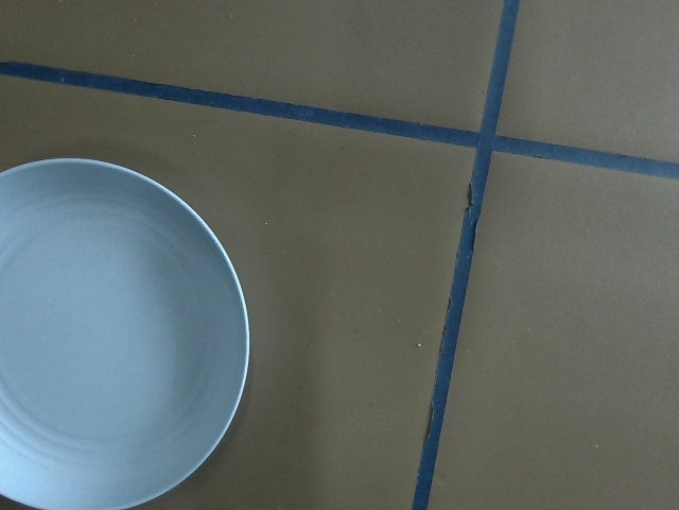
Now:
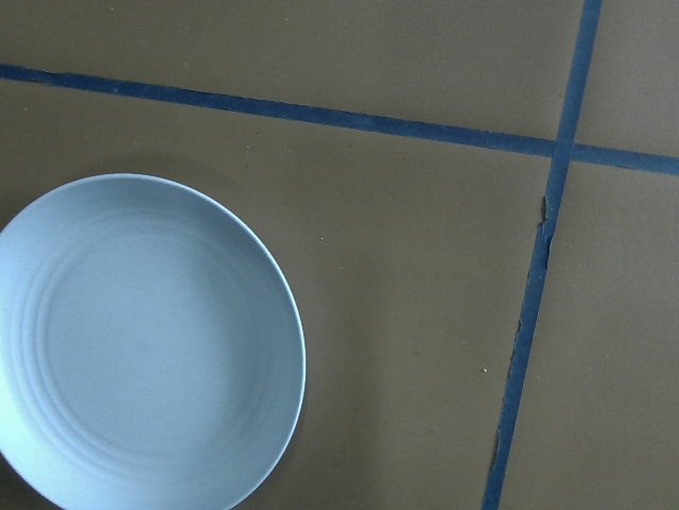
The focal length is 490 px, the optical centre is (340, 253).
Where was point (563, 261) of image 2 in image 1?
[488, 243]
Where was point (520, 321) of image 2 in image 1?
[450, 298]
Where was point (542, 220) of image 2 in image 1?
[468, 205]
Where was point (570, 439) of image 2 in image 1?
[497, 407]
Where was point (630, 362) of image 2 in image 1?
[549, 335]
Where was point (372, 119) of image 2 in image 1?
[313, 111]
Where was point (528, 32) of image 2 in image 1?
[454, 34]
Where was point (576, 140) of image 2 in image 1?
[498, 132]
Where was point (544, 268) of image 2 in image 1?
[471, 249]
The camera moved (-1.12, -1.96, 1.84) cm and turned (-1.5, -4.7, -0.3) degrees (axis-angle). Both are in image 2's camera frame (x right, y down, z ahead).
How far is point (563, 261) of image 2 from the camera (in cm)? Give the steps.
Match in image 1: (488, 243)
Lens distortion: small
With the camera's turn undone = (488, 243) rotated by (1.5, 4.7, 0.3) degrees = (533, 231)
Shift in x = 533 − 563 = -30 px
Pixels from centre = 533 − 340 = 193 px
Depth = (focal length × move right − pixels from centre × move ahead) ÷ shift = (490 × (-1.12) − 193 × 1.84) ÷ (-30) = (-548.8 − 355.12) ÷ (-30) = -903.92 ÷ (-30) = 30.1 cm
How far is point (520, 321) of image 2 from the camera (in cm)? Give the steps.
Match in image 1: (450, 298)
Lens distortion: small
With the camera's turn undone = (450, 298) rotated by (1.5, 4.7, 0.3) degrees = (493, 287)
Shift in y = 287 − 321 = -34 px
Pixels from centre = 287 − 253 = 34 px
Depth = (focal length × move down − pixels from centre × move ahead) ÷ shift = (490 × (-1.96) − 34 × 1.84) ÷ (-34) = (-960.4 − 62.56) ÷ (-34) = -1022.96 ÷ (-34) = 30.1 cm
